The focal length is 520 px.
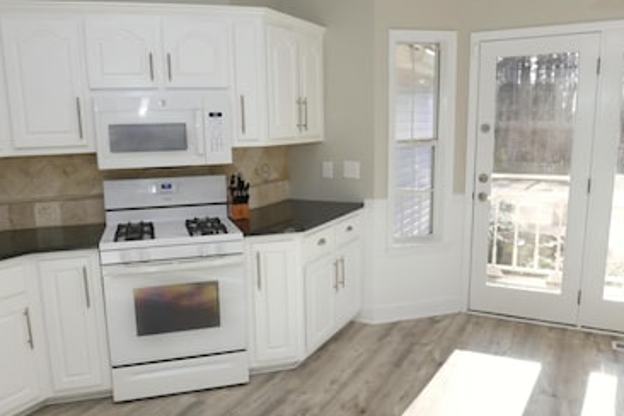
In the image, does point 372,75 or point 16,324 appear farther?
point 372,75

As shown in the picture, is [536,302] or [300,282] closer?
[300,282]

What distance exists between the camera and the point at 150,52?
10.1 feet

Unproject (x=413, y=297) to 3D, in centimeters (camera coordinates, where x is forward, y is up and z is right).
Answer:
(414, -71, 81)

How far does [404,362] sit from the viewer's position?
11.2 ft

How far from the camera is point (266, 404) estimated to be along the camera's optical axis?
115 inches

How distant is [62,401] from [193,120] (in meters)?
1.79

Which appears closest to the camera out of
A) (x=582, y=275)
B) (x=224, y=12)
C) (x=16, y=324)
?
(x=16, y=324)

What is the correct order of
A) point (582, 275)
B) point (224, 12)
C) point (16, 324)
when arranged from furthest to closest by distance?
1. point (582, 275)
2. point (224, 12)
3. point (16, 324)

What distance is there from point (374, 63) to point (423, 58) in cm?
41

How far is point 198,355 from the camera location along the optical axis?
3.01 meters

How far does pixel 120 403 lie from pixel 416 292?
2311 mm

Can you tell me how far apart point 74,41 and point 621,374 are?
12.5ft

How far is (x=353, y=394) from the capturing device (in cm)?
302

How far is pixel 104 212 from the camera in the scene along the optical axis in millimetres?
3382

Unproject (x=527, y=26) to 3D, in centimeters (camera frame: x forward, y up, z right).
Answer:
(371, 128, 152)

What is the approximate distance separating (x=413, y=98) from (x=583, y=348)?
2134 mm

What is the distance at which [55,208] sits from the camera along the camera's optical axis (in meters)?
3.32

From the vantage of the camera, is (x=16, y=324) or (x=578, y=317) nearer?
(x=16, y=324)

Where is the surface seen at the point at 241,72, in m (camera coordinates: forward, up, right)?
(3.28, 0.85, -0.45)

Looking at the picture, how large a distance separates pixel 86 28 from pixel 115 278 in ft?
4.69

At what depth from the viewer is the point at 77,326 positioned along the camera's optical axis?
9.37ft

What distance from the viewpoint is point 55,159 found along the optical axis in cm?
329
